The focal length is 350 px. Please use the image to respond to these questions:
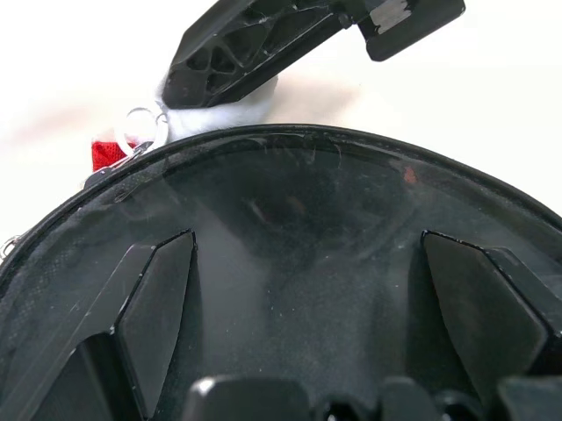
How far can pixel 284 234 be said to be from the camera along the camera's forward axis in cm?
11.5

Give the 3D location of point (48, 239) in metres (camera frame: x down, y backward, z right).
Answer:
(0.009, -0.107, -0.072)

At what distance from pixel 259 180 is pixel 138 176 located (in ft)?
0.140

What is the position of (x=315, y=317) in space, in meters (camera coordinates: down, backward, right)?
(0.029, -0.097, 0.010)

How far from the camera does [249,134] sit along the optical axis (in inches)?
5.07

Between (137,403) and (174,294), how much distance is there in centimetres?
2.8

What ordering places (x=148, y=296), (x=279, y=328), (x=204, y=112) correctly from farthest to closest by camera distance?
(x=204, y=112)
(x=279, y=328)
(x=148, y=296)

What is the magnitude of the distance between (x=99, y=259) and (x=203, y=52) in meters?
0.075

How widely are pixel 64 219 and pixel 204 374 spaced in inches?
2.72

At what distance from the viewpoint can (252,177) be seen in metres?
0.125

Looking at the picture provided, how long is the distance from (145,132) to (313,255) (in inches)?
3.41

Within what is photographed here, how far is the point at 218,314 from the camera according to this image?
96 mm

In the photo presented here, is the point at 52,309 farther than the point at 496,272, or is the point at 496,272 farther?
the point at 52,309

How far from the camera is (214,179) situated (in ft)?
0.412

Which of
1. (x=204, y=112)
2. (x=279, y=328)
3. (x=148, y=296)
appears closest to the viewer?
(x=148, y=296)

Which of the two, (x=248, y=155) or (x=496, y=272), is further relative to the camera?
(x=248, y=155)

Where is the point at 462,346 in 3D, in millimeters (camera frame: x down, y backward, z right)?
(30, -76, 40)

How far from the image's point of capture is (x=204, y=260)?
0.109m

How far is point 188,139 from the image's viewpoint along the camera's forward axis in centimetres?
12.5

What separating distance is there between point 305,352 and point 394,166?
0.232 feet

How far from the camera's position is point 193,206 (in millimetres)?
122

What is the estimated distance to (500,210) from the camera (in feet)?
0.353
